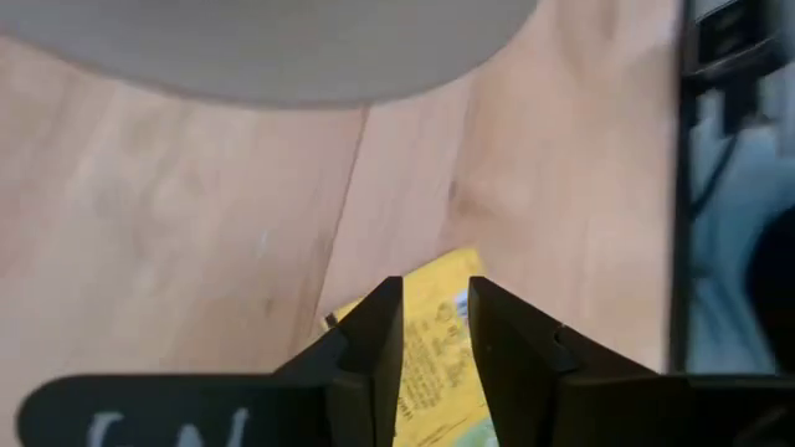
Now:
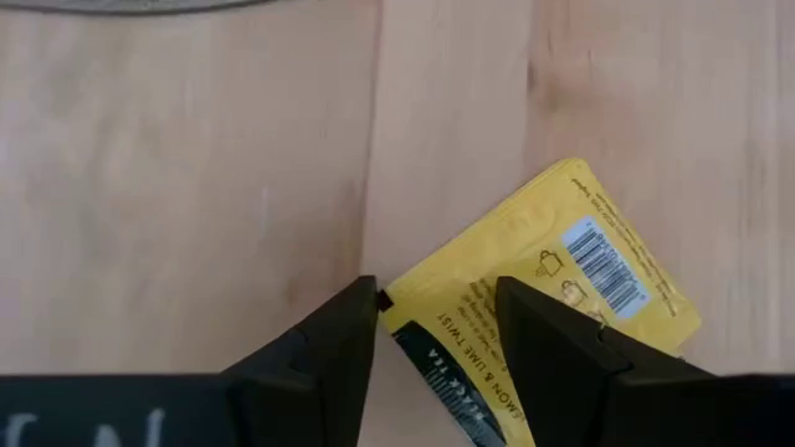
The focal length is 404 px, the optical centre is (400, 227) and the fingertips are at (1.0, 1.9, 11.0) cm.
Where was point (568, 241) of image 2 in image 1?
[457, 301]
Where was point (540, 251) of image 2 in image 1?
[440, 304]
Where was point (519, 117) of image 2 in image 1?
[441, 213]
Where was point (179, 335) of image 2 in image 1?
[181, 331]
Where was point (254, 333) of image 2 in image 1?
[237, 333]
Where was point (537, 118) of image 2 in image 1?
[452, 216]
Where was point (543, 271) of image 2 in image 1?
[439, 317]
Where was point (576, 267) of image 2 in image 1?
[459, 319]
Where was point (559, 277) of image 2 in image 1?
[448, 323]
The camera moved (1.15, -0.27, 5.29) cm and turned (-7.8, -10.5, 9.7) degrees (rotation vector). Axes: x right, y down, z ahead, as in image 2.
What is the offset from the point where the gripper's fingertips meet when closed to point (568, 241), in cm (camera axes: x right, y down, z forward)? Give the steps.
Match in image 1: (457, 301)
Lens distortion: small
Without the rotation = (457, 301) rotated by (7.8, 10.5, -9.7) degrees = (541, 230)
Parallax in x = 541 - 568 = -27 px
Pixels from centre = 541 - 400 = 141 px
Depth = (focal length * move right - pixels from centre * move ahead) / parallax = (404 * 1.15 - 141 * 5.29) / (-27) = (464.6 - 745.89) / (-27) = -281.29 / (-27) = 10.4 cm
Right of the camera = (x - centre x) * depth / focal length = (568 - 400) * 10.4 / 404 = 4.3 cm
Down from the camera = (y - centre y) * depth / focal length = (241 - 227) * 10.4 / 404 = 0.4 cm
From the fingertips = (right, down, depth) - fingertips = (4.3, 0.4, 10.4) - (1.0, 1.9, 11.0) = (3.3, -1.5, -0.6) cm
Between the fingers? maybe
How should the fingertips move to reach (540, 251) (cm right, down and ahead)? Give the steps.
Match in image 1: (440, 304)
Lens distortion: small, but the point shifts too little to triangulate reliably
Depth by eye ~ 10.9 cm
Right of the camera = (x - centre x) * depth / focal length = (540 - 400) * 10.9 / 404 = 3.8 cm
Down from the camera = (y - centre y) * depth / focal length = (251 - 227) * 10.9 / 404 = 0.6 cm
From the fingertips = (right, down, depth) - fingertips = (3.8, 0.6, 10.9) - (1.0, 1.9, 11.0) = (2.8, -1.3, -0.1) cm
Between the fingers? maybe
